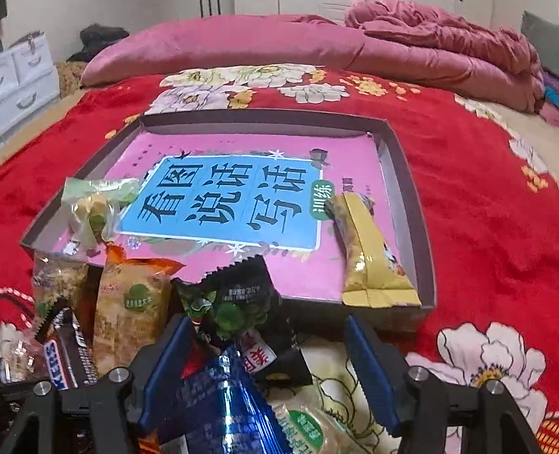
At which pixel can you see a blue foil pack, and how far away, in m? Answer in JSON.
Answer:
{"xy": [227, 424], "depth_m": 0.078}

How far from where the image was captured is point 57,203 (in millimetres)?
204

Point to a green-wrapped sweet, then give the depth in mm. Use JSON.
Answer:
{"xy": [94, 208], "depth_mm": 187}

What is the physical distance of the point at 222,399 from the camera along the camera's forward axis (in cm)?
8.6

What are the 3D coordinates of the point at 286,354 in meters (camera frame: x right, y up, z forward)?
(0.004, -0.056, 0.115)

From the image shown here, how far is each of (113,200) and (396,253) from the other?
0.234 m

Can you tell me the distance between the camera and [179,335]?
93 millimetres

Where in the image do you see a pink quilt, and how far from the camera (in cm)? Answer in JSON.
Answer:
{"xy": [434, 37], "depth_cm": 52.5}

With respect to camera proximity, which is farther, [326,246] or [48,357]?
[326,246]

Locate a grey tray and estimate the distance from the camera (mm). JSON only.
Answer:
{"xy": [412, 208], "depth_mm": 190}

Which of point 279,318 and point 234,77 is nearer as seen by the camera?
point 279,318

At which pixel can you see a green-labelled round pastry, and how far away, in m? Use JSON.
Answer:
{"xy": [311, 433], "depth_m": 0.093}

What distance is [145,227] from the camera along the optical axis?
20.9 centimetres

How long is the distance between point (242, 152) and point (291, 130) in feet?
0.214

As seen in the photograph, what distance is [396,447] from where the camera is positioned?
9.4 centimetres

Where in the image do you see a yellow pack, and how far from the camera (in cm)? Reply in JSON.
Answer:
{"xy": [371, 254], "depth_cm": 13.8}

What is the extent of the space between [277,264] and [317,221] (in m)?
0.050

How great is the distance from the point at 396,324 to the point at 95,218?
222mm

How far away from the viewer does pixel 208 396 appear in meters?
0.089

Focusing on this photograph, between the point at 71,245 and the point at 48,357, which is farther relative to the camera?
the point at 71,245

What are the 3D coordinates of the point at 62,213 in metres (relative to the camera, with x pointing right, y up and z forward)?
(-0.204, 0.017, 0.209)

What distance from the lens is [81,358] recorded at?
9.9 cm

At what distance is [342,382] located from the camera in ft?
0.417
